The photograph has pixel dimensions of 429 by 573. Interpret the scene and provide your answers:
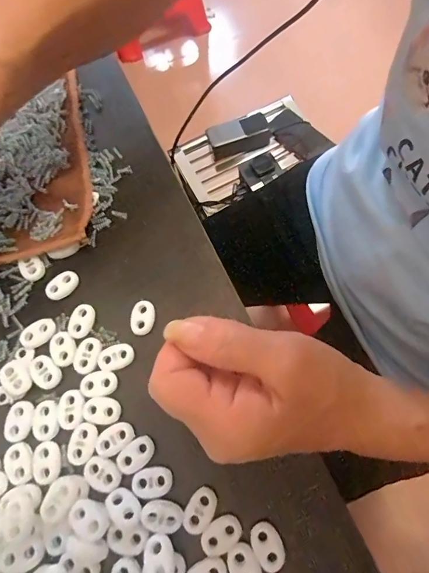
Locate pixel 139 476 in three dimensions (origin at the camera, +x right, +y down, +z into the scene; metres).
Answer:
(-0.041, 0.106, 0.236)

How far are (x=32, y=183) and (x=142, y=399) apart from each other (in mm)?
185

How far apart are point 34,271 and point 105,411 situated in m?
0.111

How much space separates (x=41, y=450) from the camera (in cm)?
24.8

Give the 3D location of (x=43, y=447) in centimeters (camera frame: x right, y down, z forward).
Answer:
(-10.0, 9.3, 24.9)

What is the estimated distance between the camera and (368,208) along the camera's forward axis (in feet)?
1.067

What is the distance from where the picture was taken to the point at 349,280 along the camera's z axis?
13.66 inches

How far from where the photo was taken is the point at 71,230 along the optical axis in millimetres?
283

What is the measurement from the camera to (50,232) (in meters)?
0.289

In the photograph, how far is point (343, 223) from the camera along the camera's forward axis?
354mm

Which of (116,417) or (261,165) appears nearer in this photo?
(116,417)

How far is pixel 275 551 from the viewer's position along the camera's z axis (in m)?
0.217

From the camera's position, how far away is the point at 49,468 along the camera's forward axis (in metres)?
0.245

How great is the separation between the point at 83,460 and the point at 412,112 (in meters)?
0.295

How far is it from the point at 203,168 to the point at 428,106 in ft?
2.084

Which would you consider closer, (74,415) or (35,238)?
(74,415)

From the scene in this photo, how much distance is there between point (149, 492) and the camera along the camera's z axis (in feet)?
0.760

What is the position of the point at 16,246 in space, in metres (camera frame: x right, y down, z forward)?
(-0.141, -0.031, 0.289)

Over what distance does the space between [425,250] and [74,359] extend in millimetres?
267

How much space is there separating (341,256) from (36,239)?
0.259 m

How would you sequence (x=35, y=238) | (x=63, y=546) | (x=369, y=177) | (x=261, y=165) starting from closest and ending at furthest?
1. (x=63, y=546)
2. (x=35, y=238)
3. (x=369, y=177)
4. (x=261, y=165)

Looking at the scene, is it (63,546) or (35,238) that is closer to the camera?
(63,546)

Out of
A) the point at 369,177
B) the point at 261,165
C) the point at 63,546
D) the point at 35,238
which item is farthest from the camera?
the point at 261,165
